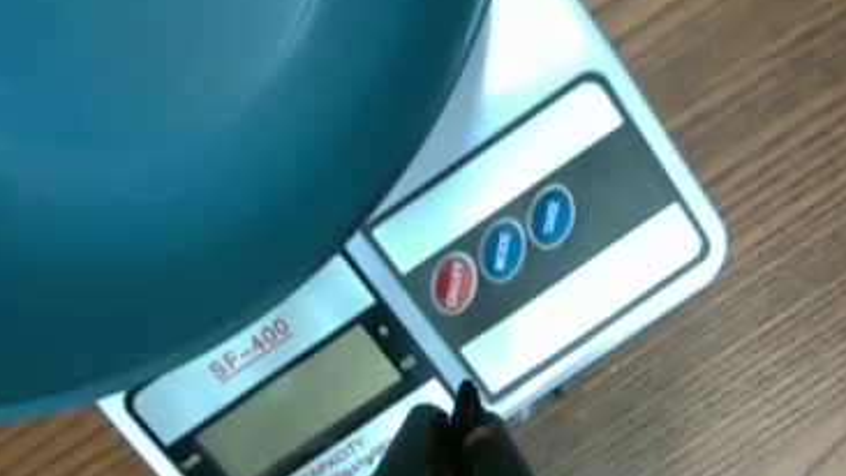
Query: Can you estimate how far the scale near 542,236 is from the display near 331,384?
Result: I get 6.4 cm.
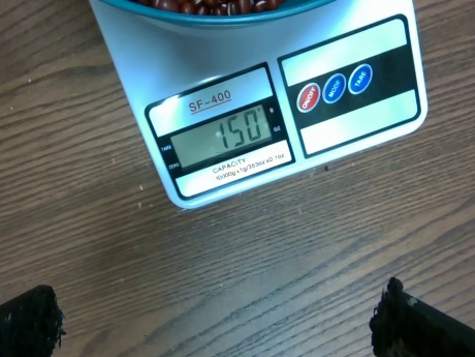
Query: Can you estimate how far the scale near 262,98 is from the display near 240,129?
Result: I get 2.0 cm.
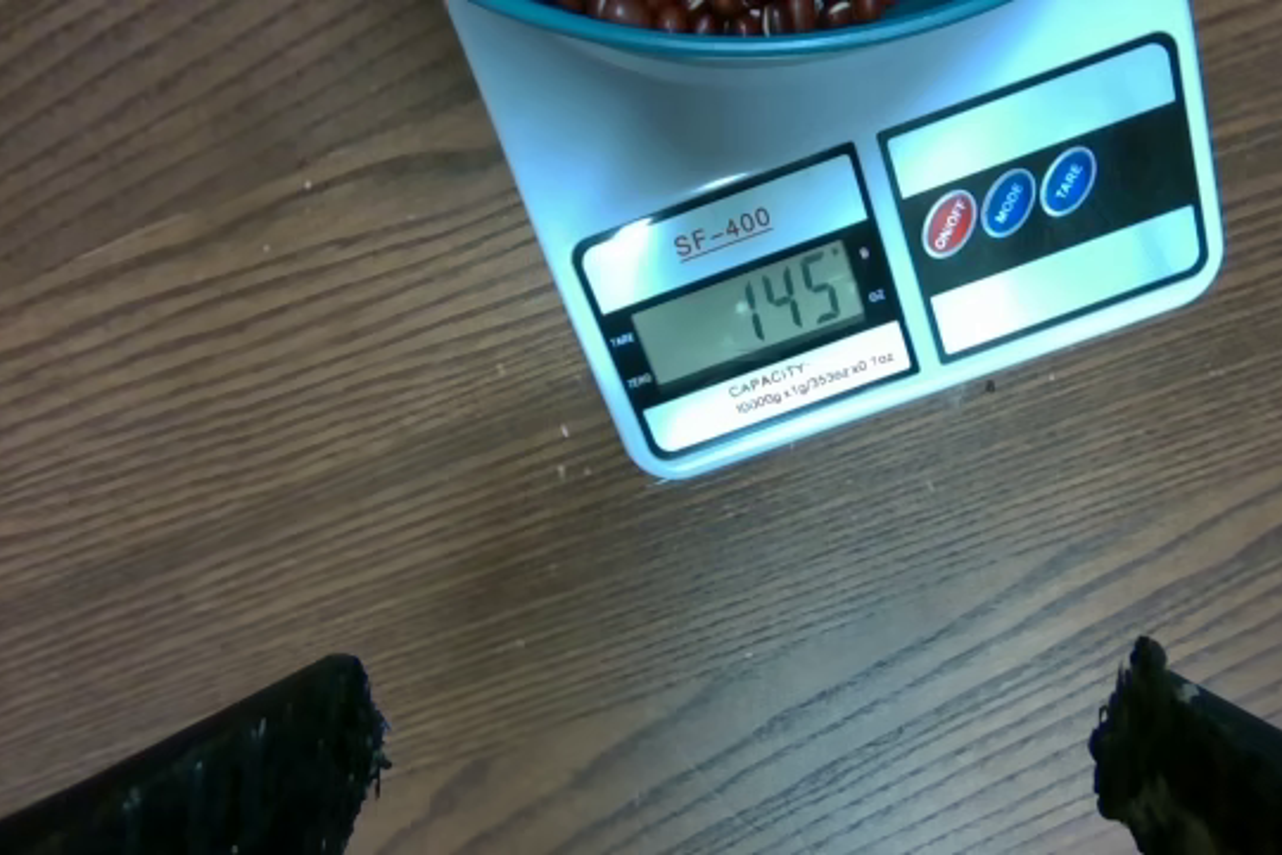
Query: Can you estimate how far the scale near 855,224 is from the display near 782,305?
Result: I get 2.5 cm.
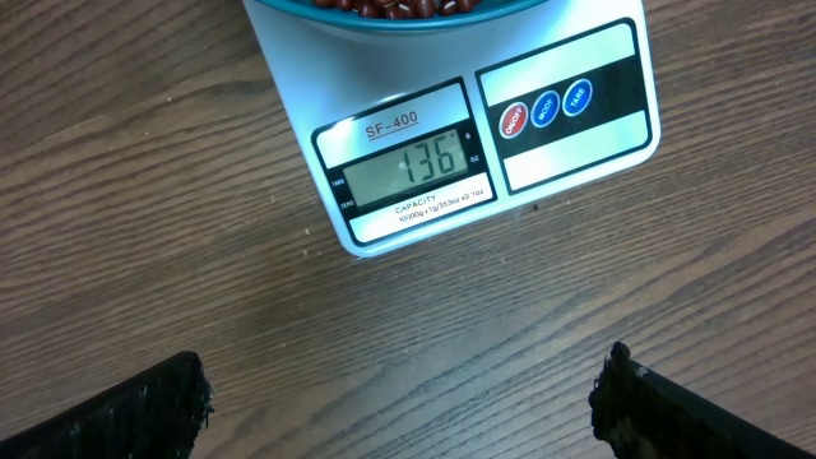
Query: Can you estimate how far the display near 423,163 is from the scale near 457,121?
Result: I get 2.3 cm.
